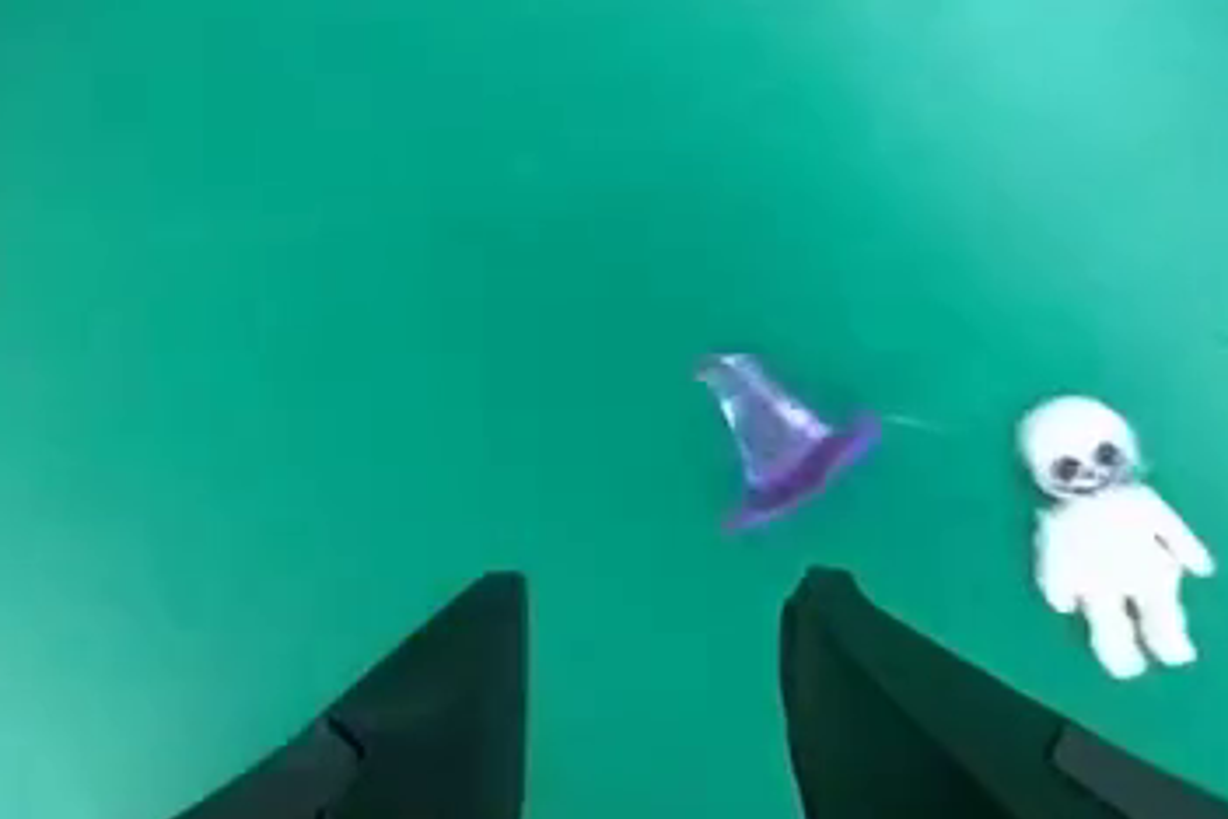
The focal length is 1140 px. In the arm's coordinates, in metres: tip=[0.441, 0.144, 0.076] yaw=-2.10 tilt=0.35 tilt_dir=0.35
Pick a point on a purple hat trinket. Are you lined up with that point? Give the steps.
Purple hat trinket: at (771, 442)
Spot straight below the gripper: (730, 510)
Error right in the image ≈ 0.006 m
Error up in the image ≈ 0.010 m
Image right, in the arm's axes = (cos(yaw), sin(yaw)) = (cos(-2.10), sin(-2.10)) = (-0.505, -0.863)
Image up, in the arm's axes = (-sin(yaw), cos(yaw)) = (0.863, -0.505)
Move = error right × image right + error up × image up = 0.006 × (-0.505, -0.863) + 0.010 × (0.863, -0.505) = (0.006, -0.010) m
Goal = tip + move = (0.441, 0.144) + (0.006, -0.010) = (0.447, 0.134) m
Distance to move = √(0.006² + (-0.010)²) = 0.012 m
Lined up (within 0.02 m)? 0.012 < 0.02, so yes
